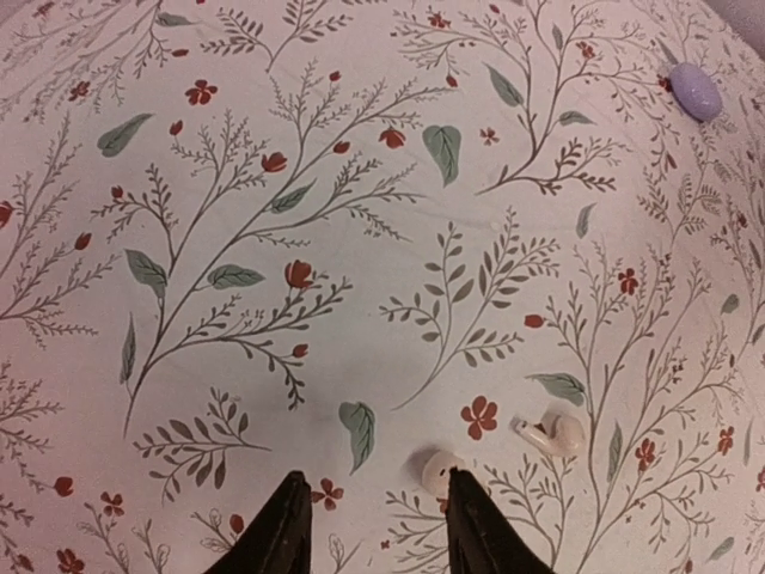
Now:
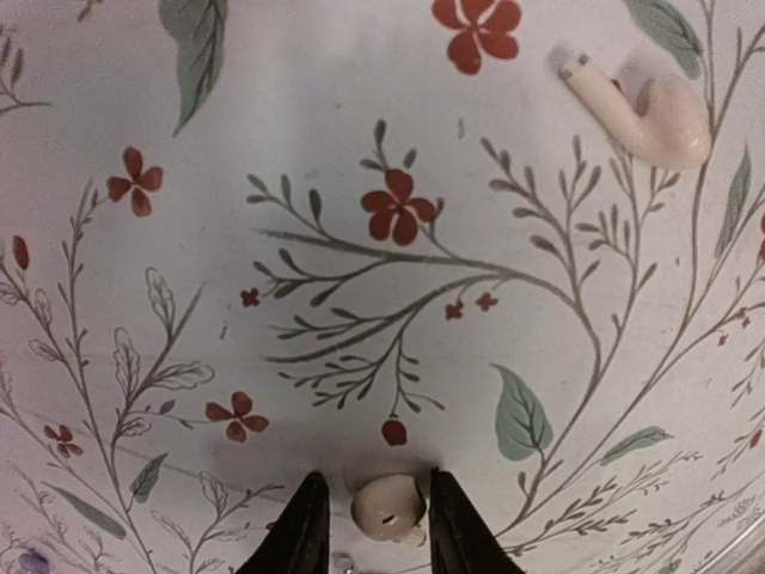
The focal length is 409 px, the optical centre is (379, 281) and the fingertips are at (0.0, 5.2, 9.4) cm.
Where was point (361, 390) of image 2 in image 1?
out of view
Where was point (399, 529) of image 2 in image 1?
out of view
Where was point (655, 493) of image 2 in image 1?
out of view
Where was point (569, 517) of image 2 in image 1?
out of view
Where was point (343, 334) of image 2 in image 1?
[428, 556]
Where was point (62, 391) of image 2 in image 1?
out of view
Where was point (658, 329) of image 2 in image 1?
[583, 526]
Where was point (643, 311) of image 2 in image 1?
[572, 519]
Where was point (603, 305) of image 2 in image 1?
[549, 521]
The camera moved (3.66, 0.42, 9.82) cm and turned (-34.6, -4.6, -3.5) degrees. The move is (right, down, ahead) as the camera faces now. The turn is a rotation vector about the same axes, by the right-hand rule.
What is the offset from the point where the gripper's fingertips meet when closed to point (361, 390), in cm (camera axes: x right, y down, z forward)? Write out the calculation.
Same point in image 1: out of view, so can't triangulate
Depth ≈ 8.3 cm
Right of the camera = (x − centre x) × depth / focal length = (361 − 379) × 8.3 / 409 = -0.4 cm
Down from the camera = (y − centre y) × depth / focal length = (390 − 281) × 8.3 / 409 = 2.2 cm
From the fingertips = (right, down, depth) − fingertips = (-0.4, 2.2, 8.3) − (0.0, 5.2, 9.4) = (-0.4, -3.0, -1.1) cm
Between the fingers? no
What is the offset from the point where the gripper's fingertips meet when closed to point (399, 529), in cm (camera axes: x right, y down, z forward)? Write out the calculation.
Same point in image 1: out of view, so can't triangulate
Depth ≈ 9.0 cm
Right of the camera ≈ 0.5 cm
Down from the camera ≈ 6.2 cm
From the fingertips = (right, down, depth) − fingertips = (0.5, 6.2, 9.0) − (0.0, 5.2, 9.4) = (0.5, 1.0, -0.4) cm
Between the fingers? yes
